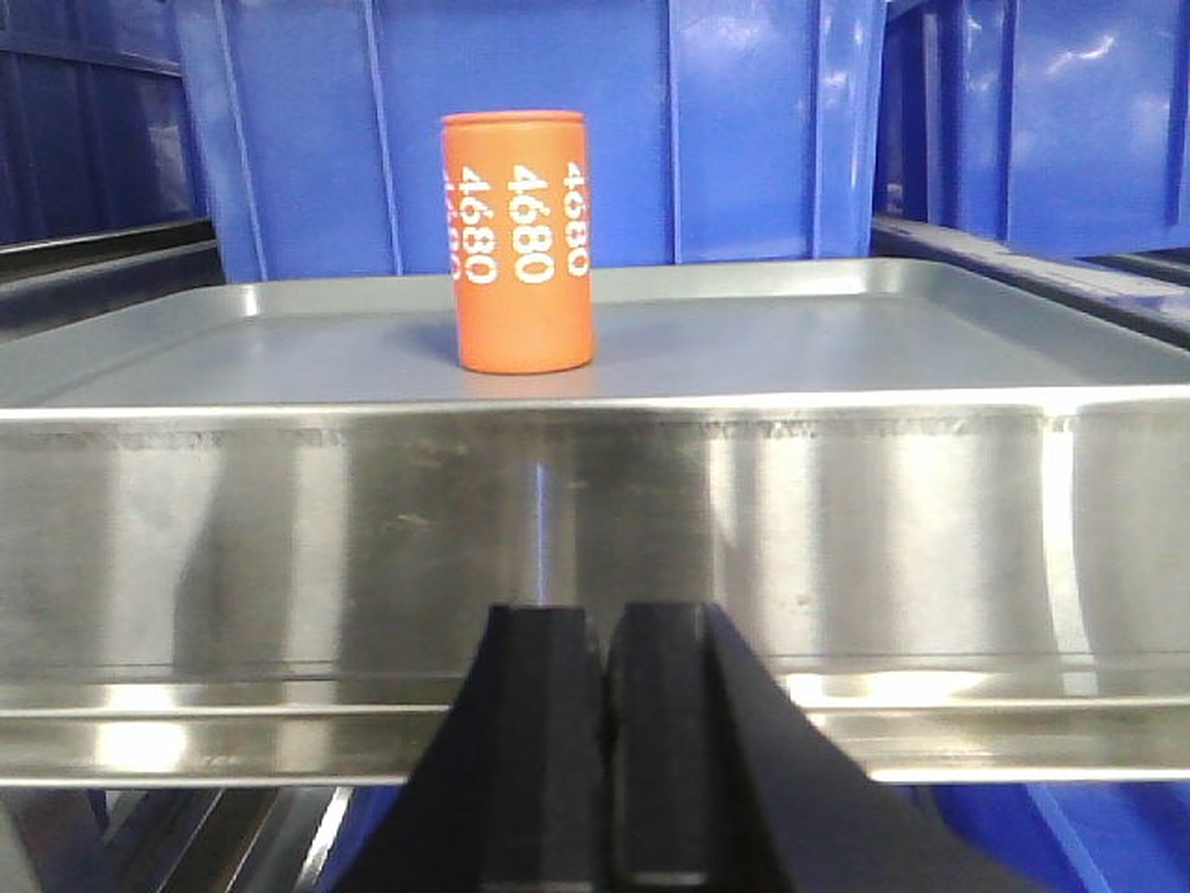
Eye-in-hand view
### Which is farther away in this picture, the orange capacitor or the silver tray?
My answer is the orange capacitor.

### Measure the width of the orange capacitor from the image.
4.4 cm or so.

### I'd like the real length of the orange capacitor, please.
Probably 8.0 cm.

